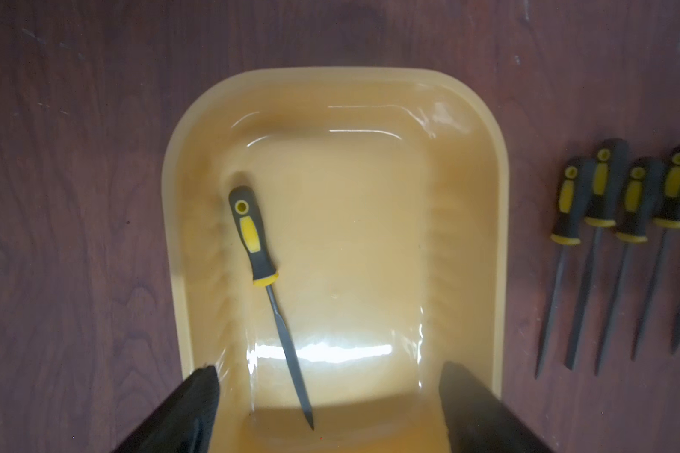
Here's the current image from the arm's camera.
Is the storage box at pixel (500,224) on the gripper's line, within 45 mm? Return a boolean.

false

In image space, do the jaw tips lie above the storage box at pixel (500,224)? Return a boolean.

false

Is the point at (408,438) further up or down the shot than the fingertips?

down

